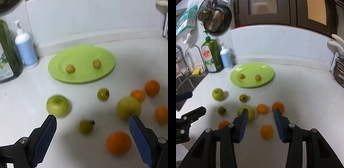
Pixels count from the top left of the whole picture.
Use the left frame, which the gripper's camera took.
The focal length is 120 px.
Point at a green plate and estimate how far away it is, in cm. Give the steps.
Location: (105, 56)
Opposite edges: (47, 65), (115, 62)
Size in the image = sqrt((115 - 47)^2 + (65 - 62)^2) = 68 px
Actual size: about 21.9 cm
Depth = focal length * actual size / size in the image = 120 * 21.9 / 68 = 38.6 cm
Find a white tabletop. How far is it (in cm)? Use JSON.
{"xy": [74, 167], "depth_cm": 17.0}
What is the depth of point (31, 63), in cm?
38.9
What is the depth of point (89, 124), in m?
0.21
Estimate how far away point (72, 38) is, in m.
0.47
